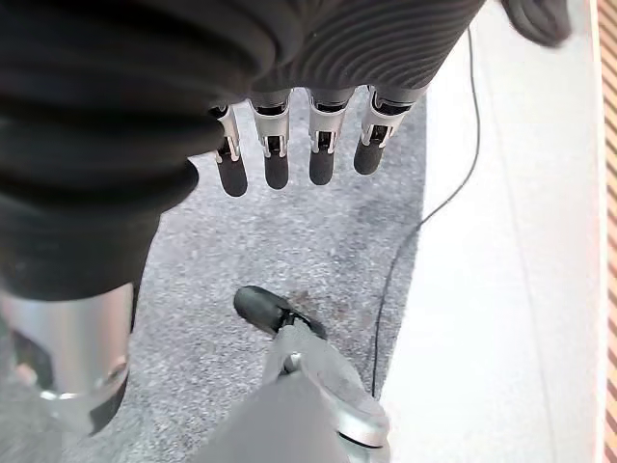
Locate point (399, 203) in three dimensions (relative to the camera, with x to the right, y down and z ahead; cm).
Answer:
(23.6, -9.7, 69.4)

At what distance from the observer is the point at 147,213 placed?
55 mm

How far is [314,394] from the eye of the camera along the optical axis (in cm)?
23.6

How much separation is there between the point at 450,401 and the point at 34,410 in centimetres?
79.6

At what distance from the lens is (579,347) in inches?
25.83

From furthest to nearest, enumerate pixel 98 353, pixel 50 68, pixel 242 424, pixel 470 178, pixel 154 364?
pixel 470 178 > pixel 154 364 > pixel 242 424 > pixel 98 353 > pixel 50 68

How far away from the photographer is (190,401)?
57.7cm

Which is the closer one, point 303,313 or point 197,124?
point 197,124

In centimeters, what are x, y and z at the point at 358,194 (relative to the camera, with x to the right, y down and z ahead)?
(14.2, -11.7, 69.3)

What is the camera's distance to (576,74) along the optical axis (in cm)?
83.3

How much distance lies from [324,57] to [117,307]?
85 mm

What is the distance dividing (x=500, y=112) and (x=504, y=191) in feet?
0.718

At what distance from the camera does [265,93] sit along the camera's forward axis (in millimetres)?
118

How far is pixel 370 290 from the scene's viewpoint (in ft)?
2.115

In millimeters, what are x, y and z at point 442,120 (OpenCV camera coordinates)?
(364, -313, 766)

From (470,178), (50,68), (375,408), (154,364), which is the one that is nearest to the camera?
(50,68)

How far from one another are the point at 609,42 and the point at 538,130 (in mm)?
438

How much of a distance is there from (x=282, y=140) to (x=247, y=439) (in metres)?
0.149

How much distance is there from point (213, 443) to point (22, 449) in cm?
66.0

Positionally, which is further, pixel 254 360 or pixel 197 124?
pixel 254 360

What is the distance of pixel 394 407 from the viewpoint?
0.609 meters

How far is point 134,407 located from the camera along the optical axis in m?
0.569

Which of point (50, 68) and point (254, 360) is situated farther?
point (254, 360)
